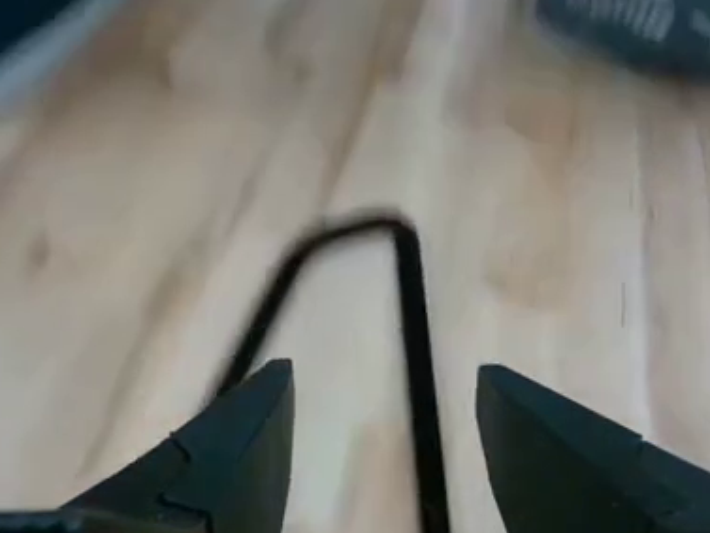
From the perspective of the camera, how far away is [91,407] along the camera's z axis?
0.294m

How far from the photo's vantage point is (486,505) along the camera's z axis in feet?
1.017

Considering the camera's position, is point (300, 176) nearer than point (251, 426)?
No

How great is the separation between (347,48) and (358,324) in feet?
0.852

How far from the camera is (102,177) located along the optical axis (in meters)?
0.369

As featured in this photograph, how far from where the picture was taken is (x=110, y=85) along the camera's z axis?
421mm

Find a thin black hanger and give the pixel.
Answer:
[411, 313]

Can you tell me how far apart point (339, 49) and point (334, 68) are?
1.11 inches

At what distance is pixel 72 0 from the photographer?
15.78 inches

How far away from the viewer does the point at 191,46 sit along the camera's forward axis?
465 mm

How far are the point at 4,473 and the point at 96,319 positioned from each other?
8.6 cm

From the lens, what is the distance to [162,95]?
1.388 ft

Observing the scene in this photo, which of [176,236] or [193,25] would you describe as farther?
[193,25]

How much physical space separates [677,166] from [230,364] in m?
0.376

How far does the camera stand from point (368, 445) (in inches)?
12.35

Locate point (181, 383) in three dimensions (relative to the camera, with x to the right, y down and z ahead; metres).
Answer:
(-0.090, 0.060, 0.310)

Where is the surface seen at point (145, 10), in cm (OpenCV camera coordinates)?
(-16.7, -20.5, 48.3)

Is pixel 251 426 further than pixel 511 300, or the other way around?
pixel 511 300
